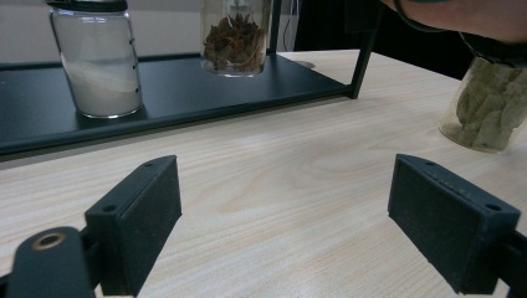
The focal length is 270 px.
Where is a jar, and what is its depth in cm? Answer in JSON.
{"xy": [235, 19], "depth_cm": 23.8}
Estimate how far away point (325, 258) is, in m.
0.15
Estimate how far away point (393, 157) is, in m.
0.25
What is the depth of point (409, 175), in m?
0.09
